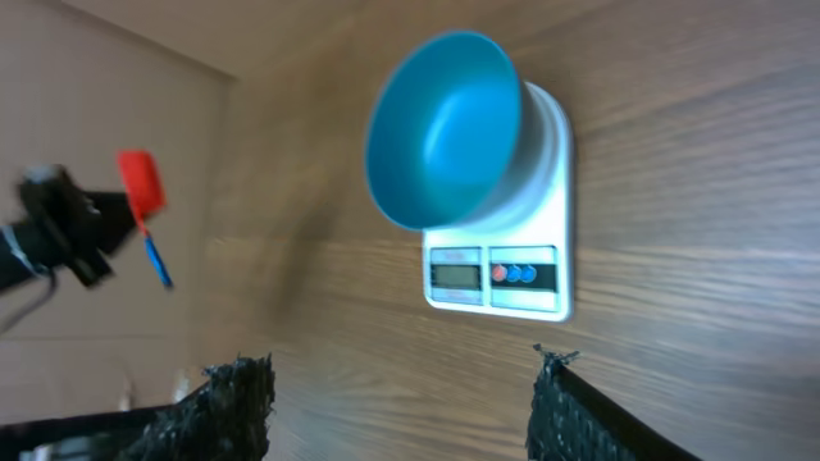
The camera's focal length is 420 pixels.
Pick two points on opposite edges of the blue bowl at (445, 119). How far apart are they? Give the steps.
Physical size ≈ 16.4 cm
Opposite edges: (397, 224), (489, 40)
Size in pixels = √((489 - 397)² + (224 - 40)²) = 206 px
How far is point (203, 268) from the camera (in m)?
0.94
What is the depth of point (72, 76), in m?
0.77
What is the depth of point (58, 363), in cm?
79.8
